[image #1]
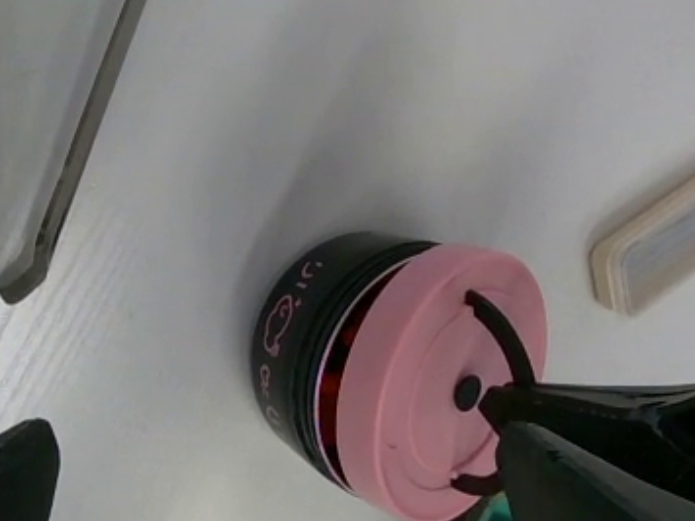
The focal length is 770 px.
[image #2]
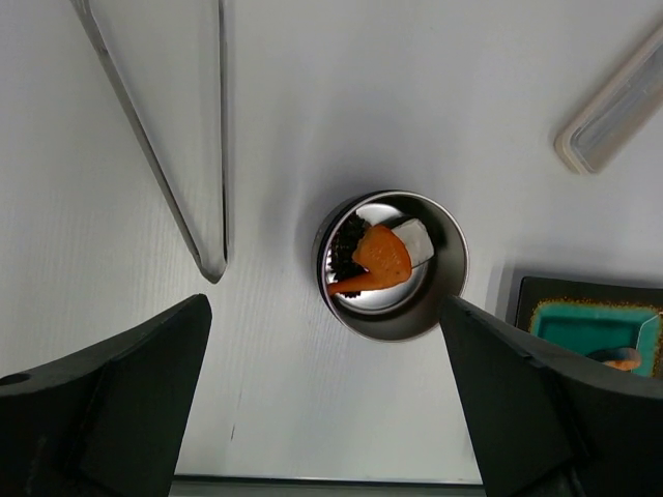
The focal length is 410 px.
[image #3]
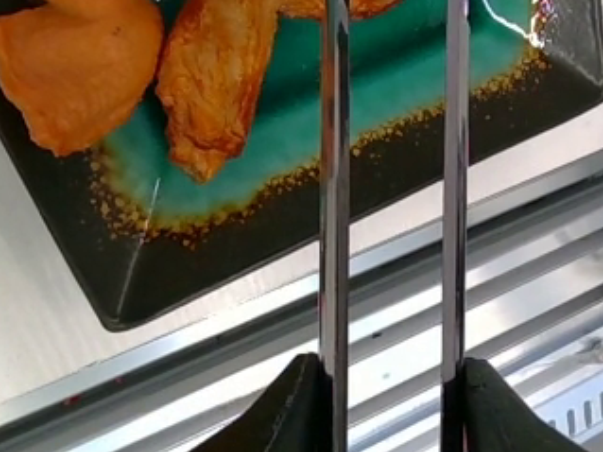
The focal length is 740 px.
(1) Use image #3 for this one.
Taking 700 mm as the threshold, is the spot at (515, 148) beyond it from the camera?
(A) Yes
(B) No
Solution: (B)
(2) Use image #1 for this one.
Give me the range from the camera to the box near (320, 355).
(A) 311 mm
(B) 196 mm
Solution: (A)
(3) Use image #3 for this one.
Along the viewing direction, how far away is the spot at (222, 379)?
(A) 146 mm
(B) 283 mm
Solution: (B)
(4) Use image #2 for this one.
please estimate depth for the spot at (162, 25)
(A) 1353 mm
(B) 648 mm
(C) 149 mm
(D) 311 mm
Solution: (D)
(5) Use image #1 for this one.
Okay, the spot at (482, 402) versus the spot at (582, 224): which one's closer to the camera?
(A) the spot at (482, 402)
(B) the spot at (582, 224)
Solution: (A)
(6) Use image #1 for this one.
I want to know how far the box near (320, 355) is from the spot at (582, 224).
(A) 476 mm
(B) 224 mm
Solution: (B)
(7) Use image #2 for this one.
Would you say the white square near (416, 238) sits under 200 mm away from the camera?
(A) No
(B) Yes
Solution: (A)
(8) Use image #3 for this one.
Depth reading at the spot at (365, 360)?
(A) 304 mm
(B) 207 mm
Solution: (A)
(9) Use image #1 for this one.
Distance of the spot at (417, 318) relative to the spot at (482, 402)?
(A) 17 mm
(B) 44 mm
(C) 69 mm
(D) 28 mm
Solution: (B)
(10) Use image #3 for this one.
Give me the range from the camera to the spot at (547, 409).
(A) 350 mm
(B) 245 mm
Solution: (A)
